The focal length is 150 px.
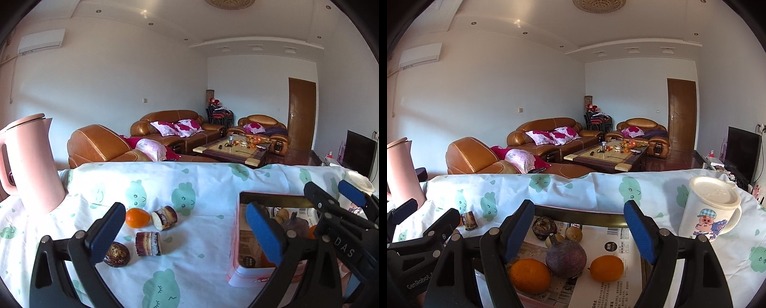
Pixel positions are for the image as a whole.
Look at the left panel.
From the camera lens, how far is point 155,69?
2.590m

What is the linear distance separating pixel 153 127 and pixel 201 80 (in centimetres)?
264.9

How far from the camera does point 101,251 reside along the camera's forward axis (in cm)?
6.1

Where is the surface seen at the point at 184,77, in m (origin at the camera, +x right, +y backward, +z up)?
(-0.024, -3.355, 2.214)

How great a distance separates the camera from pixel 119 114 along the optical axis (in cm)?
225.2

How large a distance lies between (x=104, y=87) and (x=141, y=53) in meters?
1.092

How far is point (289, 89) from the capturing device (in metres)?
2.906

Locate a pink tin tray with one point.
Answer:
(233, 239)

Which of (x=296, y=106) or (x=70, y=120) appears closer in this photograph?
(x=70, y=120)

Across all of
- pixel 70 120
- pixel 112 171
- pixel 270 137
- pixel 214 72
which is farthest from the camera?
pixel 214 72

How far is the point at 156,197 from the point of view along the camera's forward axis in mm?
262

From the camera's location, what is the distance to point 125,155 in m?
1.031

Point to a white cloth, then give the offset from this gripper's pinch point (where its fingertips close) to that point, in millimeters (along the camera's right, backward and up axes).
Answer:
(165,185), offset (-36, -134, -8)

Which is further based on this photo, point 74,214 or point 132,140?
point 132,140

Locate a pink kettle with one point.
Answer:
(31, 163)

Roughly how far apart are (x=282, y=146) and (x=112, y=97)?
3524 mm

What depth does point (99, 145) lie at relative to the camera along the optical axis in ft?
3.212

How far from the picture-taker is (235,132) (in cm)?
334.3

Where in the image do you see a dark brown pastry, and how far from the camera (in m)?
(117, 254), 0.141 m

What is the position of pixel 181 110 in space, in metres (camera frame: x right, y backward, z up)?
(-0.090, -3.523, 1.322)

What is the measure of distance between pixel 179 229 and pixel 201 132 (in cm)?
296.2
